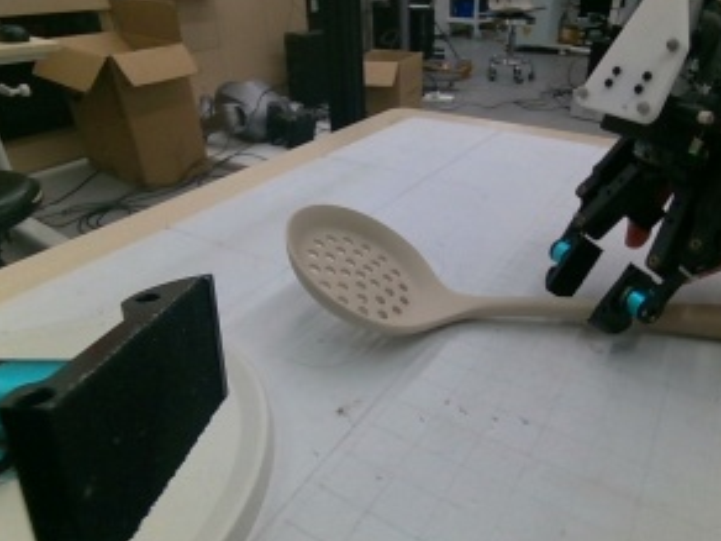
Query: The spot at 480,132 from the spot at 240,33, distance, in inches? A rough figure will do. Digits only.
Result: 103
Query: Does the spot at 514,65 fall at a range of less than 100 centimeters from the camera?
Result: no
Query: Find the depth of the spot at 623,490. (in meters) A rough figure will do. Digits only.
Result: 0.21
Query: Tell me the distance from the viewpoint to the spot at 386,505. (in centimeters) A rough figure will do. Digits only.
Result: 22
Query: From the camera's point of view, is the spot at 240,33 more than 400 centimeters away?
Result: no
